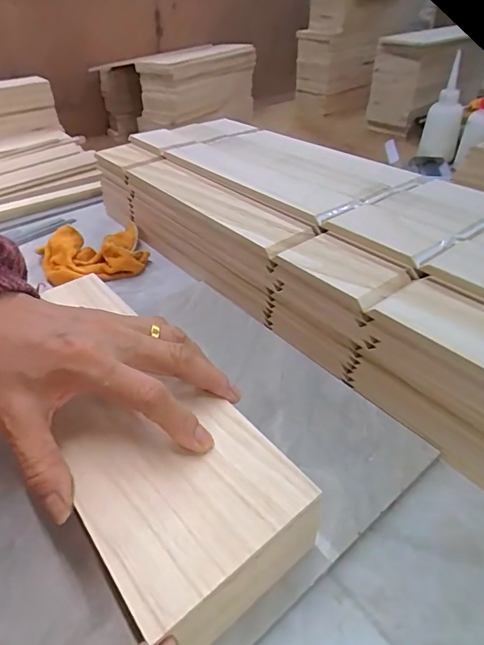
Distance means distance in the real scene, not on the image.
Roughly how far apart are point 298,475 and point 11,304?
0.184m

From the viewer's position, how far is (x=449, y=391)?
0.885ft

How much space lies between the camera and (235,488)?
0.715 ft

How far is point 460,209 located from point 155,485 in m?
0.358

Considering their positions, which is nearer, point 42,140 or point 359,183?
point 359,183

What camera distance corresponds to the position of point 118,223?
62.9cm

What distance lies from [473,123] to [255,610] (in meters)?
0.790

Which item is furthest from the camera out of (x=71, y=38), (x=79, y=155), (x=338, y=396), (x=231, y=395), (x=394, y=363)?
(x=71, y=38)

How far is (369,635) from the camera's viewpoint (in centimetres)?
22.5

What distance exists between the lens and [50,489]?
0.696ft

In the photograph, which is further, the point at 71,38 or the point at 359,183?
the point at 71,38

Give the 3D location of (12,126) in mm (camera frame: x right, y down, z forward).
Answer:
(-443, -378, 807)

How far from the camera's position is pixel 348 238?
35.9cm

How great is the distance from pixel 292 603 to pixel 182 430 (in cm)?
11.5

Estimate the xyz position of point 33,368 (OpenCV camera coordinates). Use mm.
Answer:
(-108, 24, 217)

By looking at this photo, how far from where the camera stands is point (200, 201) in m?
0.447

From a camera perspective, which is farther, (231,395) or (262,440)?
(231,395)

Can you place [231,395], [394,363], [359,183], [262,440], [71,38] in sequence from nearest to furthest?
[262,440] < [231,395] < [394,363] < [359,183] < [71,38]

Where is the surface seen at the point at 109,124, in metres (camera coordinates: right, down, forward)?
(-0.320, -0.479, 1.013)

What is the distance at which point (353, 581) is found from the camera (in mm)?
245

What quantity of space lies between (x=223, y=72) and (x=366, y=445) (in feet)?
3.034

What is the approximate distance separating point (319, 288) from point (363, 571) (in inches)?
7.51

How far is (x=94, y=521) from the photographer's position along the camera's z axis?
0.208m
